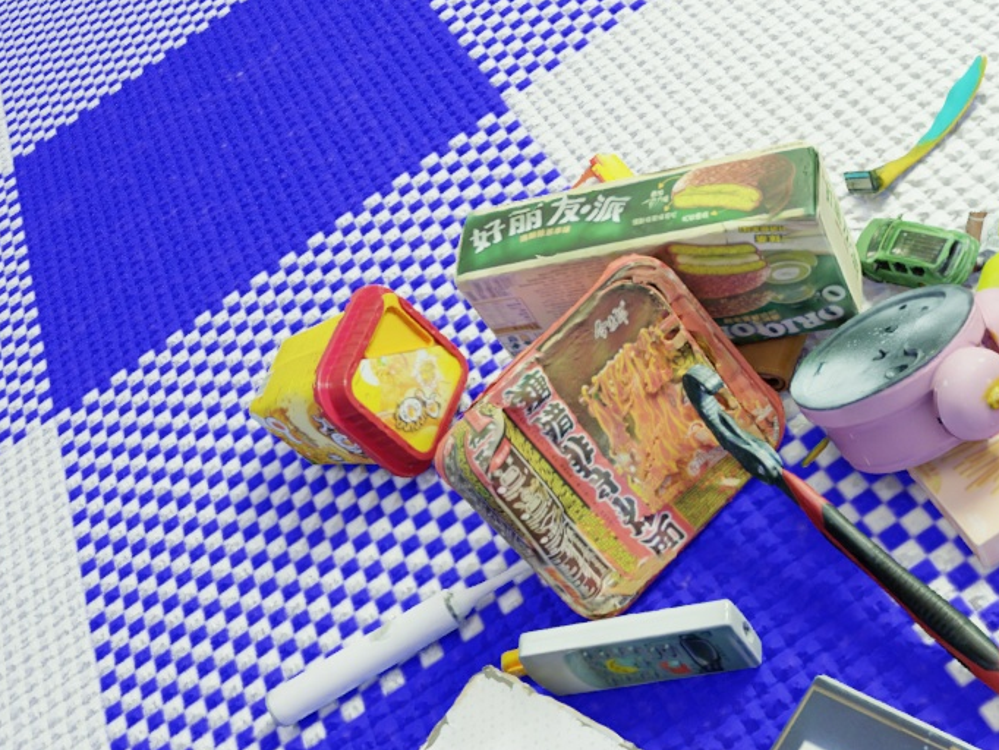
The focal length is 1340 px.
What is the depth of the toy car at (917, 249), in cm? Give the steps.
Opposite edges: (856, 244), (975, 268)
True size ~ 7.8 cm
Size in pixels = sqrt((975 - 856)**2 + (268 - 244)**2) = 121 px
Distance = focal length * true size / size in pixels = 1340 * 7.8 / 121 = 86.4 cm
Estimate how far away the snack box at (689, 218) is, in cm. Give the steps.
Opposite edges: (461, 295), (848, 231)
True size ~ 25.1 cm
Size in pixels = sqrt((848 - 461)**2 + (295 - 231)**2) = 392 px
Distance = focal length * true size / size in pixels = 1340 * 25.1 / 392 = 85.8 cm
